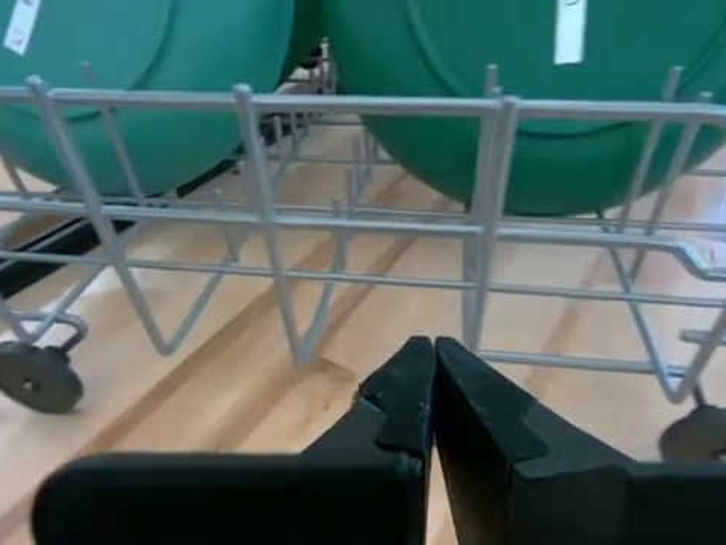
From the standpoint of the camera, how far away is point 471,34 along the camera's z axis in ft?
0.785

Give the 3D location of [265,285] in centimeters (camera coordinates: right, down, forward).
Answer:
(-6.3, 0.8, 31.7)

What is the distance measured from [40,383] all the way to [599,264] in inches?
12.70

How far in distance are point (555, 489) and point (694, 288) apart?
0.308m

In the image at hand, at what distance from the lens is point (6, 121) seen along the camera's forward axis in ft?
0.915

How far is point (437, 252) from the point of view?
0.333 meters

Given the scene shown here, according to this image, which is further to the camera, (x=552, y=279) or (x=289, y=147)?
(x=289, y=147)

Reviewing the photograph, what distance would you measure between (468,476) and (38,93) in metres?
0.153

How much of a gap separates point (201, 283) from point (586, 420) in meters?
0.238

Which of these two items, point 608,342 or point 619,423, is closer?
point 619,423

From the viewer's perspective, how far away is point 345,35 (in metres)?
0.253

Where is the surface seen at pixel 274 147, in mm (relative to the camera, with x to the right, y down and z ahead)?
(-84, -119, 469)

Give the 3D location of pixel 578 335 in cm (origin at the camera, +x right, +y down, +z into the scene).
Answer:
(11.9, 3.5, 26.6)

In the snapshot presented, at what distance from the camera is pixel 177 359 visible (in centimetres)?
26.9

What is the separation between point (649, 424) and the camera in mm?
221

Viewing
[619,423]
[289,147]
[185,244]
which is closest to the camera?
[619,423]

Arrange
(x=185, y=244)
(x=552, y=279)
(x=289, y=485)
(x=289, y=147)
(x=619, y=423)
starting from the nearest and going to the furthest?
(x=289, y=485)
(x=619, y=423)
(x=552, y=279)
(x=185, y=244)
(x=289, y=147)

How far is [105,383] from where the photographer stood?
0.258 m

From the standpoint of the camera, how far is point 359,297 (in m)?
0.302

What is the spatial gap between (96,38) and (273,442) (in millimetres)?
239

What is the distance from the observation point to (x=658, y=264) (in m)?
0.312

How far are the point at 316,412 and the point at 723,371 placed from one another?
207 mm

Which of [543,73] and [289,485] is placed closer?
[289,485]
